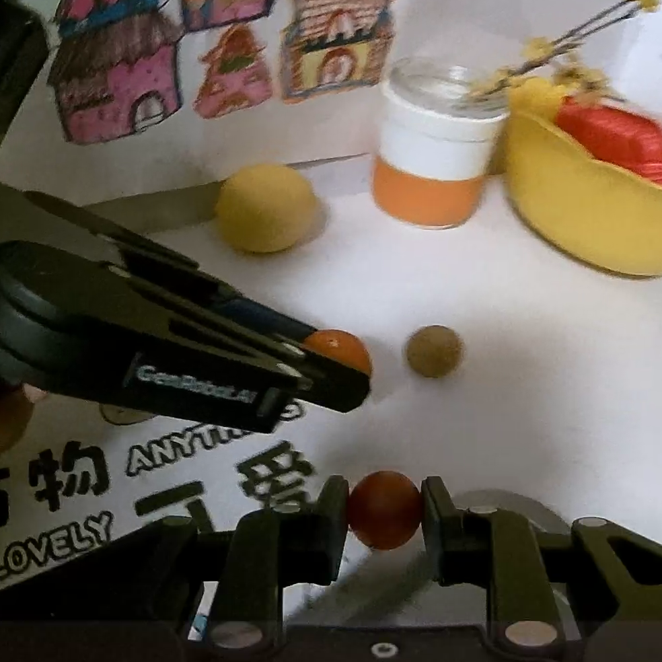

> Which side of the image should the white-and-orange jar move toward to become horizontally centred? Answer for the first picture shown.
left
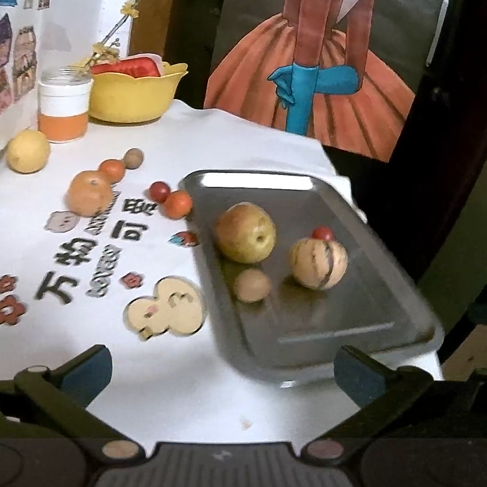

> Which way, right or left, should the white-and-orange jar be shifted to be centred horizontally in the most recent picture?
right
